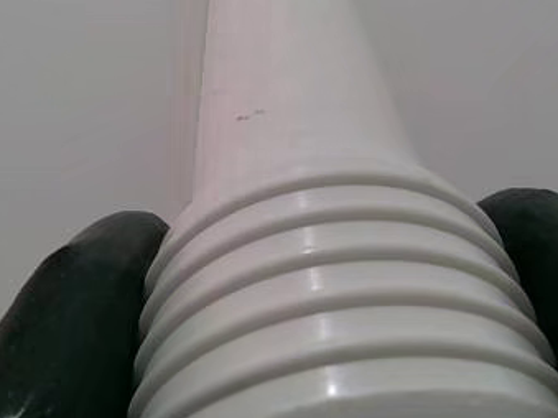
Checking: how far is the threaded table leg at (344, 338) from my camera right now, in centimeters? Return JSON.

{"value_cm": 5.8}

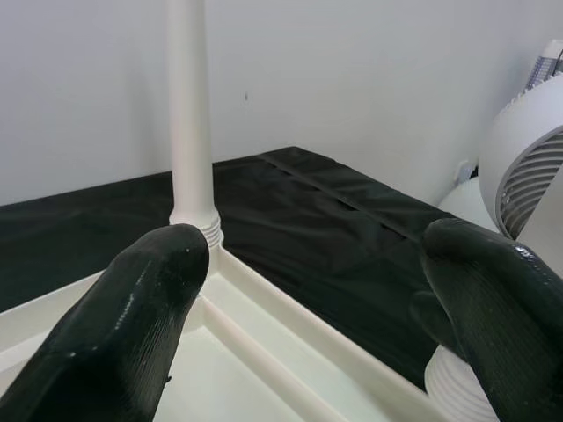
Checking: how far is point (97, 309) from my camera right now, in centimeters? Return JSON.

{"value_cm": 5.9}

